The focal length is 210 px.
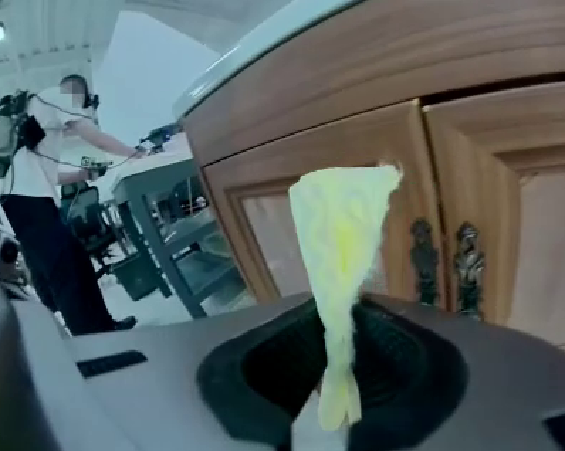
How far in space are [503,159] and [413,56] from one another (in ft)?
0.261

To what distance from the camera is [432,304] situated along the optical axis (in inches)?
5.89

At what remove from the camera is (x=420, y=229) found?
128 millimetres

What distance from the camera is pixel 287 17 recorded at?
11.4cm

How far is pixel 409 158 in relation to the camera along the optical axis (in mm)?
111

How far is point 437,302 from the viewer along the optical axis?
14.5 cm

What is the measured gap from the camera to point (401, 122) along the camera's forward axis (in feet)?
0.341

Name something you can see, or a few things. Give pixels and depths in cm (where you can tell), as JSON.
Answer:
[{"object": "dark metal handles", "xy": [425, 243], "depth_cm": 13.0}, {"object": "distant person", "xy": [58, 189]}, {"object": "cloth", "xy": [344, 231]}]

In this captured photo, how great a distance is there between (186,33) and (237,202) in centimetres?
498.0

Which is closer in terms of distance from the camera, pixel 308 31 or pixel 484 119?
pixel 484 119

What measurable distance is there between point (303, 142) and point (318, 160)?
0.020 metres

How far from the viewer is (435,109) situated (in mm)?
87

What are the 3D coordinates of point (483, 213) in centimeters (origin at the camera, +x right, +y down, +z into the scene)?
(11.9, -0.2, 9.4)

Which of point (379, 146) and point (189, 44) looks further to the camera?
point (189, 44)

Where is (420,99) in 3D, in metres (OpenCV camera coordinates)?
(0.076, -0.070, 0.090)

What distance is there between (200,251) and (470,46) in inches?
66.76

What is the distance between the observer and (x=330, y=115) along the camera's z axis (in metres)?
0.134

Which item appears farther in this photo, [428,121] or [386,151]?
[386,151]
